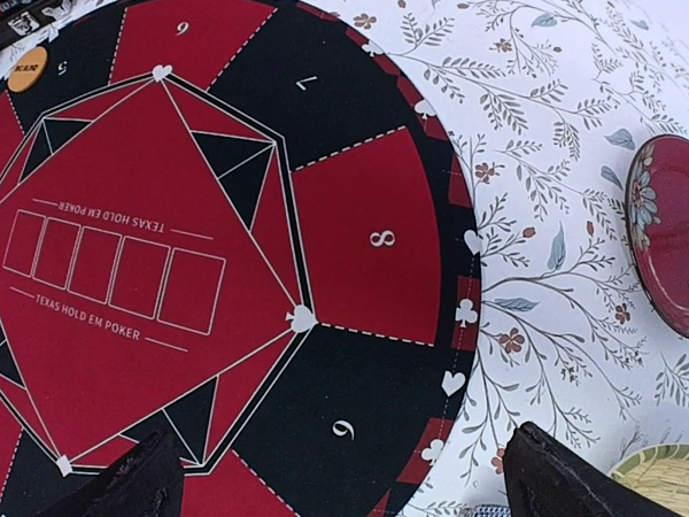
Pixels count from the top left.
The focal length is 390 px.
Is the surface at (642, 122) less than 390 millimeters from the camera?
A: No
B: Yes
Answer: B
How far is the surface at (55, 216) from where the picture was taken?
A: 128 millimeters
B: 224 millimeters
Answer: B
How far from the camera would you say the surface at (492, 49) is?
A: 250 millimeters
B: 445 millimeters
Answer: A
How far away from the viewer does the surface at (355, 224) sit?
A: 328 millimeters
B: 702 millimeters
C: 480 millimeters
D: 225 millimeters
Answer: D
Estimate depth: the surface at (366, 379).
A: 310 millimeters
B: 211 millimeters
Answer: B
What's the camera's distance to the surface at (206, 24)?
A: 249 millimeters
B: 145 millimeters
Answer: A
